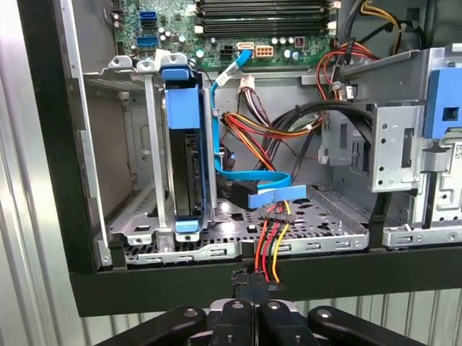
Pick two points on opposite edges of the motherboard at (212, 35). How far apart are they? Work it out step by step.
Physical span ≈ 23.7 cm
Edge pixels: (115, 35), (328, 35)
Apparent span = 328 - 115 = 213 px
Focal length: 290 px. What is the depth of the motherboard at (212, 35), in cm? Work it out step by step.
Depth = focal length · physical span / apparent span = 290 · 23.7 / 213 = 32.3 cm
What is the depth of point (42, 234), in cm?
37.1
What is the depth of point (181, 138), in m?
0.200
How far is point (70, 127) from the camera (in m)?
0.175
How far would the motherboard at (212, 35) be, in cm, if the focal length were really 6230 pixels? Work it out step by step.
Depth = focal length · physical span / apparent span = 6230 · 23.7 / 213 = 693.2 cm
